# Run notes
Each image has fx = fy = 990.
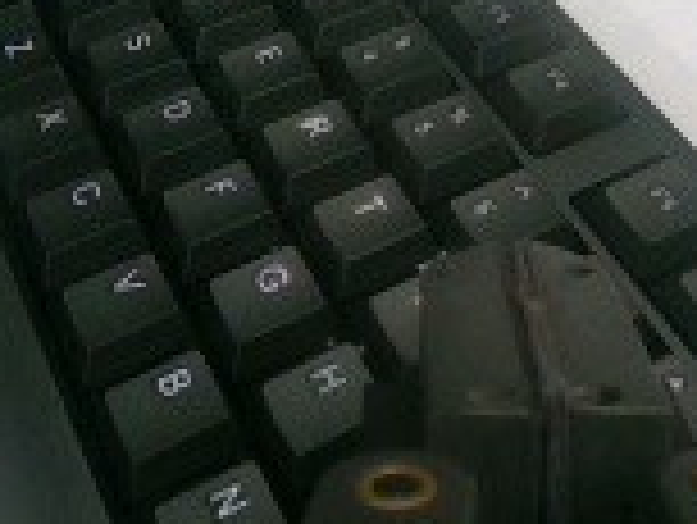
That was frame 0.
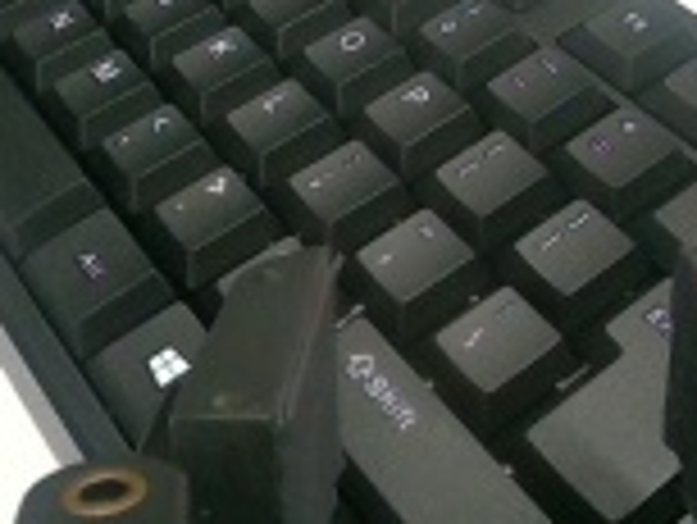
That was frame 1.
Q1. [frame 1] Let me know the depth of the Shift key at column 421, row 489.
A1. 126 mm

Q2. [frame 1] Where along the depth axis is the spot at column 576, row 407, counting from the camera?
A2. 129 mm

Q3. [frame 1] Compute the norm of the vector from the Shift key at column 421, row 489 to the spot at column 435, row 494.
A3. 2 mm

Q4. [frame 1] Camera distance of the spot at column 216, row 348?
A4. 83 mm

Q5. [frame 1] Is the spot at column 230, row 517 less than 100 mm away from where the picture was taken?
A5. yes

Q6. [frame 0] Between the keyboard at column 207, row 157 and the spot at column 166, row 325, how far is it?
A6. 32 mm

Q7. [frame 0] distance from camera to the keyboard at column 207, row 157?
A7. 163 mm

